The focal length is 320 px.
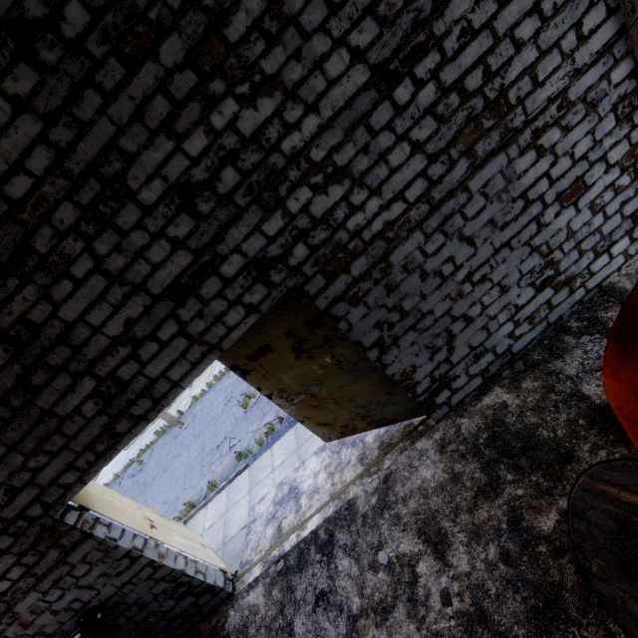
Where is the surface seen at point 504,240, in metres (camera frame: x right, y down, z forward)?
(2.89, -1.22, 4.96)

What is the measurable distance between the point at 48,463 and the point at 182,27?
6.11m

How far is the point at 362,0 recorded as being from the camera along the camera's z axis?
11.8ft

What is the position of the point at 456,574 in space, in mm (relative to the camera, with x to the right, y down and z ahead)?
(1835, 3422, 4270)

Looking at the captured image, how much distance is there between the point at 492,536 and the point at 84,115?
719 centimetres

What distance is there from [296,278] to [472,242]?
2.74 metres

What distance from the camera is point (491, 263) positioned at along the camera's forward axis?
5066 millimetres

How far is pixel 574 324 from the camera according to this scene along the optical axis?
5.51 meters

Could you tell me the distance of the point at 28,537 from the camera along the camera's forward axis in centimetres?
526

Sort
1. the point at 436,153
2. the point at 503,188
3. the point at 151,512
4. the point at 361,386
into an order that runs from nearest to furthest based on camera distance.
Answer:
the point at 436,153, the point at 503,188, the point at 361,386, the point at 151,512

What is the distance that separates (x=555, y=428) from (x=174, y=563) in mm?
7146

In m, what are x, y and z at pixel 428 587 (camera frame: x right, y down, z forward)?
(1.50, 3.69, 4.39)

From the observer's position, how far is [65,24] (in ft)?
10.6

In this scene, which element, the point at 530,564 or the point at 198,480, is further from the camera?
the point at 198,480

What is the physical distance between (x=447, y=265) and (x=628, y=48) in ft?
11.9

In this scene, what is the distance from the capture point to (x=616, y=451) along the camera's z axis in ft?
13.2

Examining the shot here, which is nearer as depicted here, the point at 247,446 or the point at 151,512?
the point at 151,512

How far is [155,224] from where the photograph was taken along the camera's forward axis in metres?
4.00

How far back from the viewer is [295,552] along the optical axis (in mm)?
6340

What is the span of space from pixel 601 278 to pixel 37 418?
9274 millimetres

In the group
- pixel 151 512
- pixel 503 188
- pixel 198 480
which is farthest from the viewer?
pixel 198 480

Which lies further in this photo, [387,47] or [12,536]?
[12,536]

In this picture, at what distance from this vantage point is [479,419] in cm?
556
